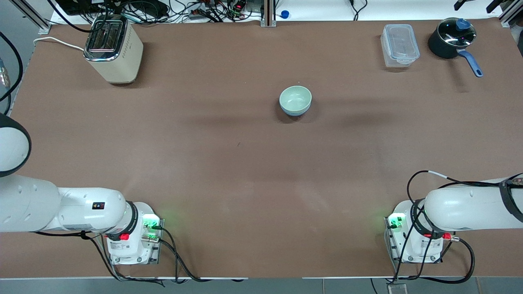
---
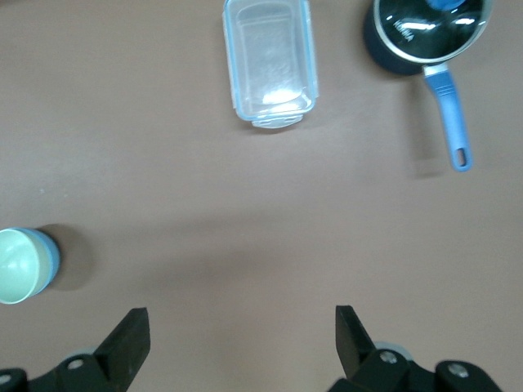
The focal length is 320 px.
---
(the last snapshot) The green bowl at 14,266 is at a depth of 60.5 cm.
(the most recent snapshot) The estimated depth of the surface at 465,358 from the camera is 60.9 cm.
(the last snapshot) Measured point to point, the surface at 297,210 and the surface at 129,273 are 35.7 cm apart.
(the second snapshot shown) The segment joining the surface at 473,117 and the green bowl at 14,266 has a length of 90.3 cm.
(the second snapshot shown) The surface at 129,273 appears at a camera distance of 63.1 cm.
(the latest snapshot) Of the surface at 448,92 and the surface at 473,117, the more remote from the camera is the surface at 473,117.
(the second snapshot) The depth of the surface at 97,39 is 58.5 cm.
